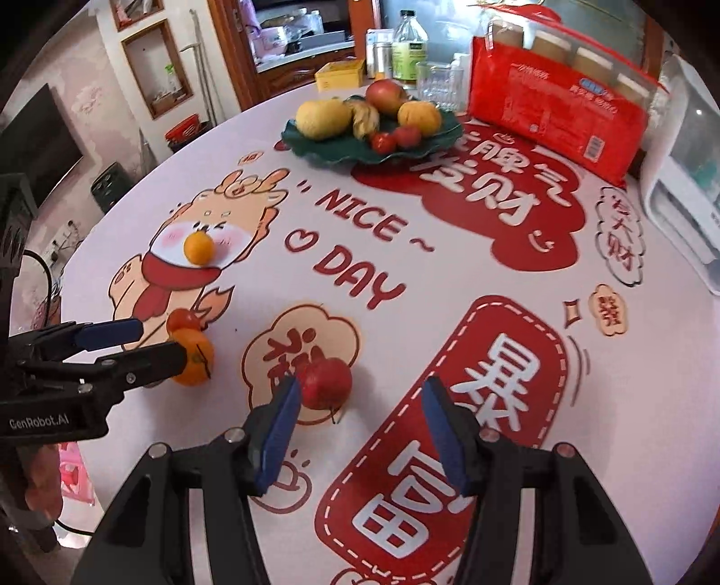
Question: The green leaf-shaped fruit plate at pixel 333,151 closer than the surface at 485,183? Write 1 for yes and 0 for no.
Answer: 0

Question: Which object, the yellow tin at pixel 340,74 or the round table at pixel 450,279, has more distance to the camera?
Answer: the yellow tin

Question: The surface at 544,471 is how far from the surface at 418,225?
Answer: about 21.1 centimeters

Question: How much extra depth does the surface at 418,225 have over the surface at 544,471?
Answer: about 17.1 centimeters

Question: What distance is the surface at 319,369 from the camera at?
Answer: about 14.6 centimeters

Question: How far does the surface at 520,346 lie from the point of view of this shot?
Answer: about 16.9 centimeters

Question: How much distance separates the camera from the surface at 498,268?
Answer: about 20.2 centimeters

